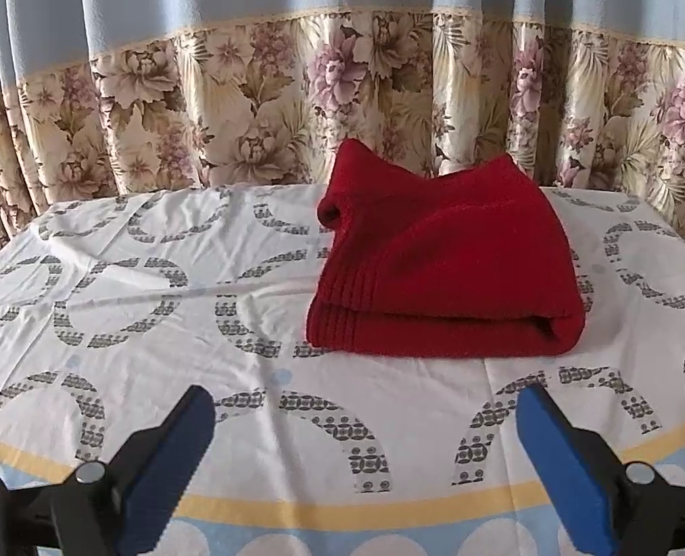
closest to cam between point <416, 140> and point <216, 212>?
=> point <216, 212>
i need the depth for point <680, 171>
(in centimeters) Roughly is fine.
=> 46
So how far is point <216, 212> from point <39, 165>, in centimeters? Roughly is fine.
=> 53
